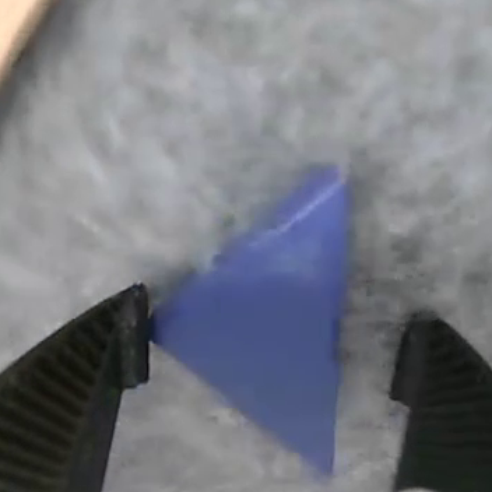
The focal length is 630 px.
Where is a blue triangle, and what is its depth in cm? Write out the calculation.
Pixel: (287, 292)
Opposite edges: (156, 307), (339, 321)
Size in the image = √((339 - 156)² + (321 - 307)²) = 184 px
Actual size ≈ 3.1 cm
Distance from the camera = focal length · actual size / size in the image = 630 · 3.1 / 184 = 10.6 cm
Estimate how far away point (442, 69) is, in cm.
8.9
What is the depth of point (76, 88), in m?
0.098
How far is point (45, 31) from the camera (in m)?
0.094
